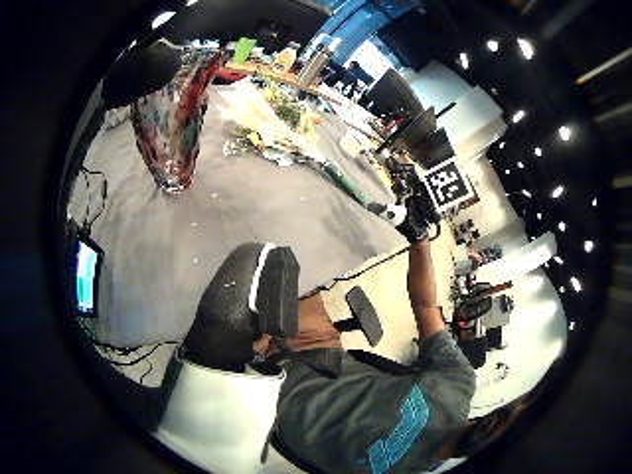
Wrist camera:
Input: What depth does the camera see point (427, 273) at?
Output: 0.382 metres
